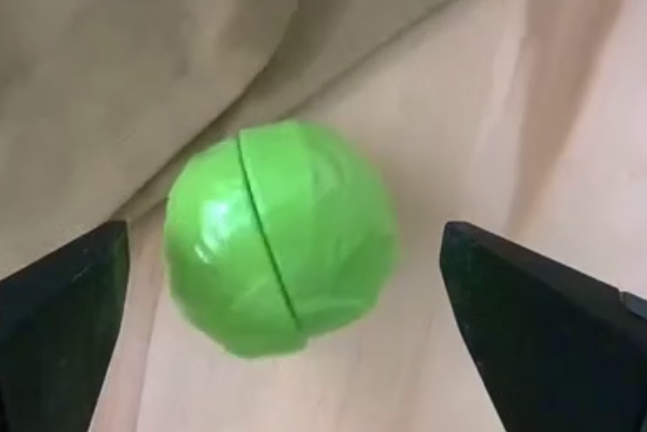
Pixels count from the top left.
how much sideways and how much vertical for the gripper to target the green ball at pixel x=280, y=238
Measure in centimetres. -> left 0.4, up 0.5
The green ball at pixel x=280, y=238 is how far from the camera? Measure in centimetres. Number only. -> 10.4
